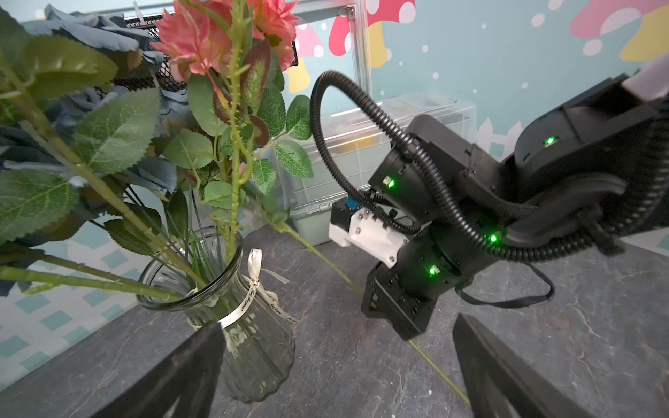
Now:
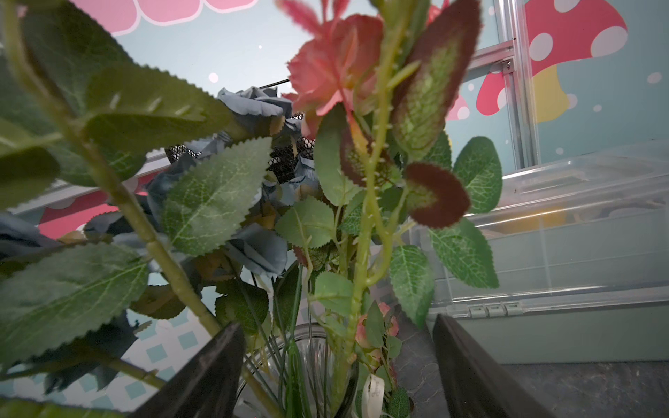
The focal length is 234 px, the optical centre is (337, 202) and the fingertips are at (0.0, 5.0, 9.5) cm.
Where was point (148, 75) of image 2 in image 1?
[52, 41]
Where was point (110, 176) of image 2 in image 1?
[40, 119]
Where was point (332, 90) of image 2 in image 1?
[200, 57]
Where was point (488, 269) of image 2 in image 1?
[308, 169]
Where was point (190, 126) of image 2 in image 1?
[86, 77]
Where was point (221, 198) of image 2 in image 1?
[125, 131]
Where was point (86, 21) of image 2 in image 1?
out of view
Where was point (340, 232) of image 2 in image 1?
[218, 154]
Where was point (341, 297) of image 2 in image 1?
[225, 196]
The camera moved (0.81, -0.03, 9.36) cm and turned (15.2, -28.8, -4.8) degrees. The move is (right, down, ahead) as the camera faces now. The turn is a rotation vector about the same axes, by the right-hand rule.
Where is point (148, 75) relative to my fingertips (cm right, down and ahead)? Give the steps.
Same point in image 1: (52, 41)
Lens distortion: small
Corrected for the turn = (52, 41) rotated by (-15.2, 28.8, 4.8) degrees = (264, 142)
Disparity in x = 264 − 148 = 116 px
Pixels from centre = 264 − 337 = -73 px
Depth = (focal length × move right − pixels from centre × move ahead) / disparity = (234 × 0.81 − (-73) × 9.36) / 116 = (189.54 − (-683.28)) / 116 = 872.82 / 116 = 7.5 cm
Right of the camera ≈ -6.1 cm
Down from the camera ≈ -3.9 cm
Offset = (right, down, depth) − fingertips = (-6.1, -3.9, 7.5) − (0.0, 5.0, 9.5) = (-6.1, -8.9, -2.0) cm
Between the fingers? no
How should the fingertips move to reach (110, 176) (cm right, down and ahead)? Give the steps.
Same point in image 1: (40, 119)
Lens distortion: small
Corrected for the turn = (40, 119) rotated by (-15.2, 28.8, 4.8) degrees = (247, 189)
Disparity in x = 247 − 110 = 137 px
Pixels from centre = 247 − 337 = -90 px
Depth = (focal length × move right − pixels from centre × move ahead) / disparity = (234 × 0.81 − (-90) × 9.36) / 137 = (189.54 − (-842.4)) / 137 = 1031.94 / 137 = 7.5 cm
Right of the camera = (x − centre x) × depth / focal length = (110 − 337) × 7.5 / 234 = -7.3 cm
Down from the camera = (y − centre y) × depth / focal length = (176 − 202) × 7.5 / 234 = -0.8 cm
Offset = (right, down, depth) − fingertips = (-7.3, -0.8, 7.5) − (0.0, 5.0, 9.5) = (-7.3, -5.8, -2.0) cm
Between the fingers? no
